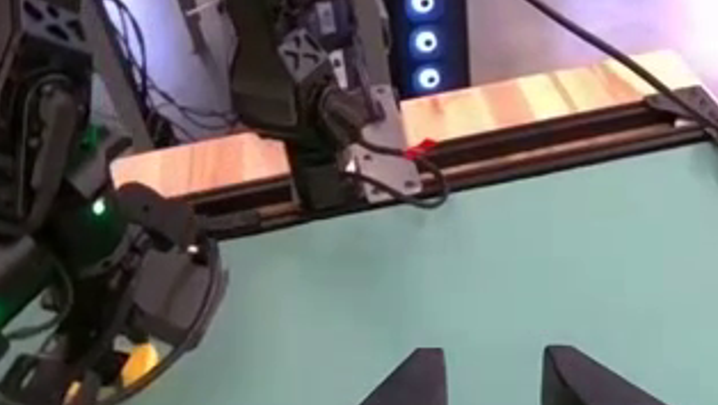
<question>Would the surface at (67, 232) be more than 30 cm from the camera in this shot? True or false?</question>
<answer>True.</answer>
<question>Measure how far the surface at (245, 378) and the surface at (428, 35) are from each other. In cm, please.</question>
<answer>187.9</answer>
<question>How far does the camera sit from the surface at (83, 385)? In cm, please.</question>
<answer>47.7</answer>
